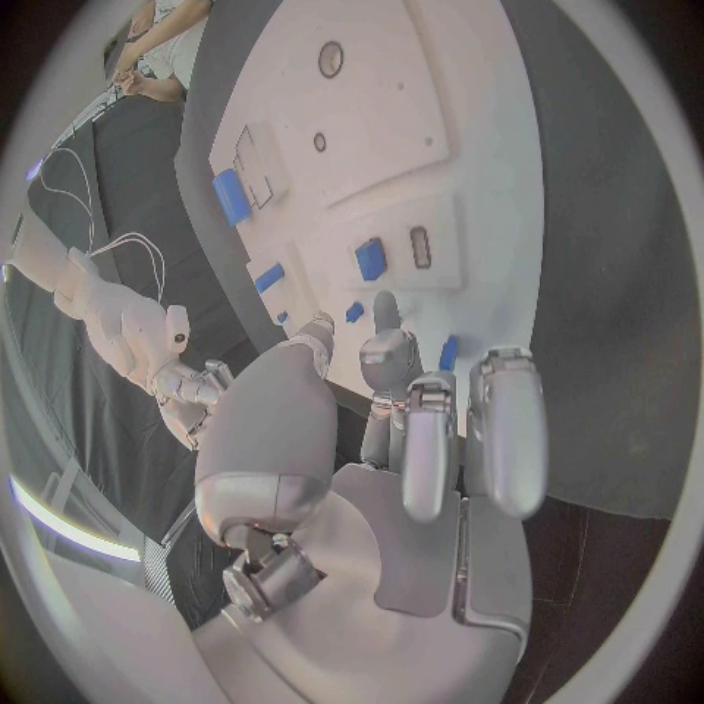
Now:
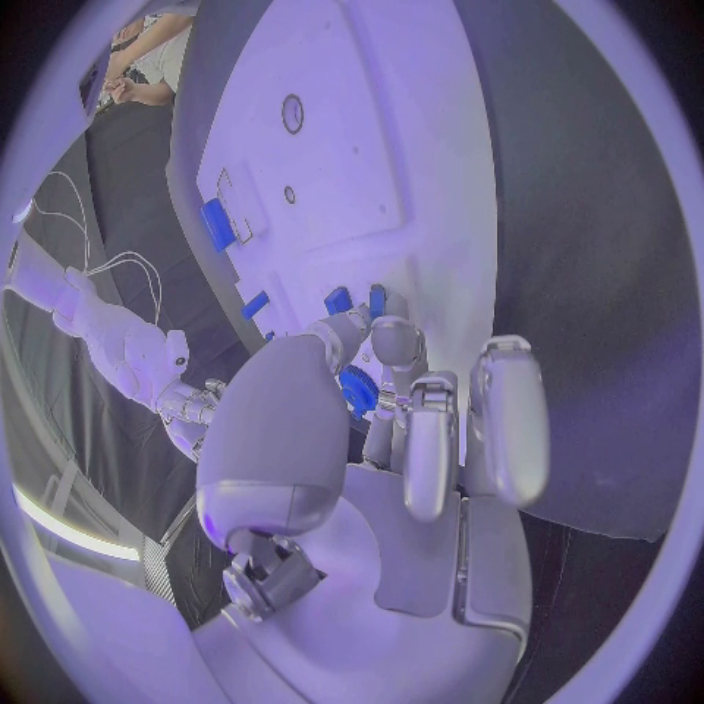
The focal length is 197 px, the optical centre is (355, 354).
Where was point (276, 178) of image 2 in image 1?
[305, 128]
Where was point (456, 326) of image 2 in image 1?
[502, 271]
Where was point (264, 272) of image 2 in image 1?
[281, 242]
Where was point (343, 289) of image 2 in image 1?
[376, 240]
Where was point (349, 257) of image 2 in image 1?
[385, 202]
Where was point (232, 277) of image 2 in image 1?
[243, 258]
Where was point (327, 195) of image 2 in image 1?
[365, 136]
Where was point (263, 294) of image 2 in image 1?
[277, 266]
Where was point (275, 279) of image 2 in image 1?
[292, 248]
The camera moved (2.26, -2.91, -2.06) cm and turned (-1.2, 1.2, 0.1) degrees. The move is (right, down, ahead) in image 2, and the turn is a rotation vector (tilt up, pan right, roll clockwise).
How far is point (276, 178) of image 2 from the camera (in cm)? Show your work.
Same point in image 1: (305, 128)
Lens distortion: too large to triangulate
Estimated depth ≈ 13.3 cm
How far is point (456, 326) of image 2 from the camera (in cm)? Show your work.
Same point in image 1: (502, 271)
Lens distortion: too large to triangulate
Estimated depth ≈ 12.1 cm
